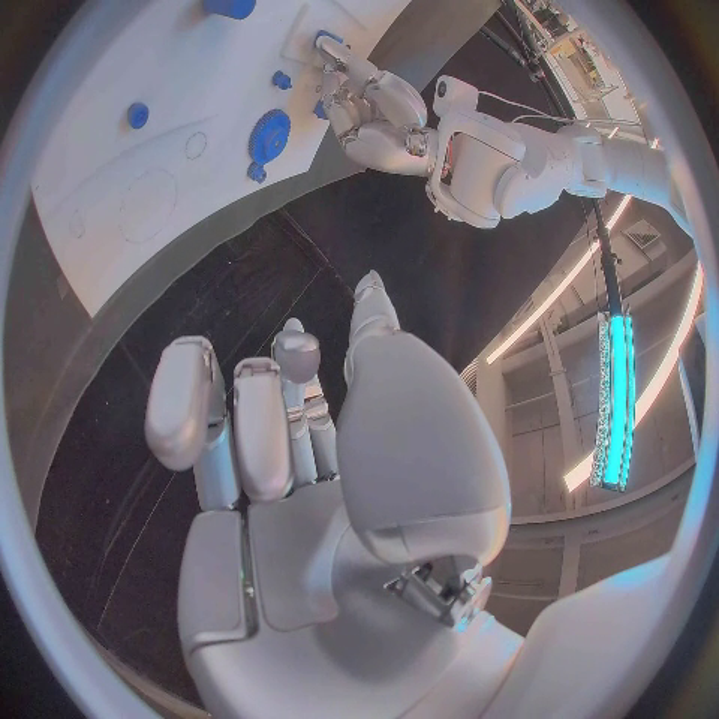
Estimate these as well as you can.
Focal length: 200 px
The spot at pixel (304, 253) has a depth from the camera of 87.6cm.
The camera sees the spot at pixel (511, 439) at a depth of 213.2cm.
When the spot at pixel (339, 238) and the spot at pixel (532, 351) are compared by camera distance, the farther is the spot at pixel (532, 351).
The straight-line distance between the spot at pixel (486, 306) and the spot at pixel (532, 351) is 215.7cm.
In this image, the depth of the spot at pixel (211, 226) is roughly 22.5cm.
As for the spot at pixel (334, 216) and the spot at pixel (486, 306), the farther away is the spot at pixel (486, 306).
distance from the spot at pixel (339, 238) to the spot at pixel (511, 439) is roughly 284.0cm
